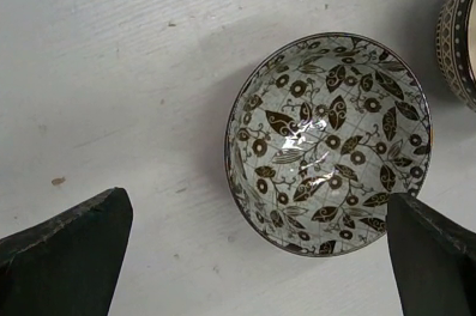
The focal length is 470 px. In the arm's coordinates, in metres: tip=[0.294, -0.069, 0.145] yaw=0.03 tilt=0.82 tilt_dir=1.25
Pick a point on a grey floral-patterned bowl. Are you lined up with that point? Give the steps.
Grey floral-patterned bowl: pixel (327, 133)
Spot straight below the gripper: (187, 152)
Gap right in the image ≈ 0.084 m
Gap up in the image ≈ 0.009 m
Image right, in the arm's axes = (cos(yaw), sin(yaw)) = (cos(0.03), sin(0.03)) = (1.000, 0.030)
Image up, in the arm's axes = (-sin(yaw), cos(yaw)) = (-0.030, 1.000)
Move = gap right * image right + gap up * image up = 0.084 * (1.000, 0.030) + 0.009 * (-0.030, 1.000) = (0.084, 0.012) m
New position = tip + move = (0.294, -0.069) + (0.084, 0.012) = (0.378, -0.057) m
Distance to move = sqrt(0.084^2 + 0.012^2) = 0.085 m
Lined up (within 0.02 m)? 0.085 >= 0.02, so no
